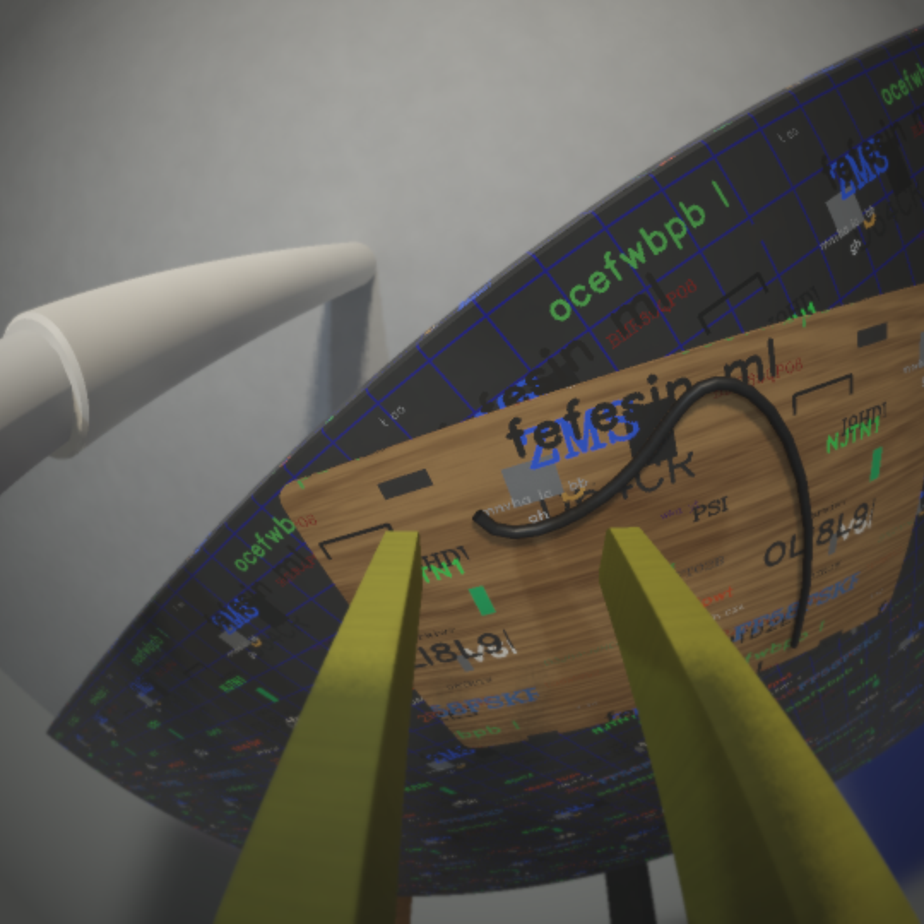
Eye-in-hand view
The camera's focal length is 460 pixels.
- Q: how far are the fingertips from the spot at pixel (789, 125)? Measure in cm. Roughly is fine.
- 22 centimetres
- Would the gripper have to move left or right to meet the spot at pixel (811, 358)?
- right
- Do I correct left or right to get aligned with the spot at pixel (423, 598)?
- left
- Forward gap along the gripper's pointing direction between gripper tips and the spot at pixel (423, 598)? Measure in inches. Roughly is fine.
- 4 inches
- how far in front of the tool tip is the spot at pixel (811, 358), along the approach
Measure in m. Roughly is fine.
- 0.10 metres
